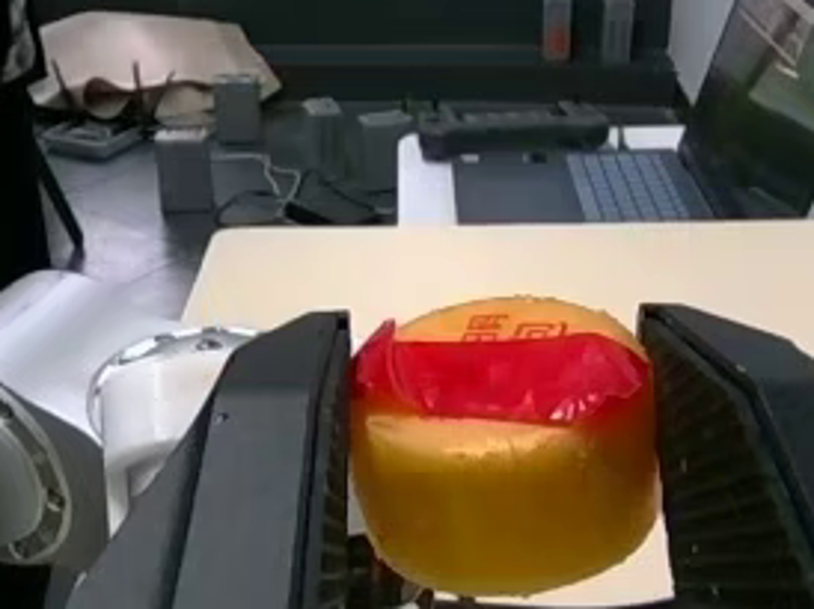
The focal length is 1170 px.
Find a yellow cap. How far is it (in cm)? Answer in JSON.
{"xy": [500, 444], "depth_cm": 9.1}
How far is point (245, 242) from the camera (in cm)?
70.5
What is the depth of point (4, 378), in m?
0.25
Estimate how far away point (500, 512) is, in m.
0.09
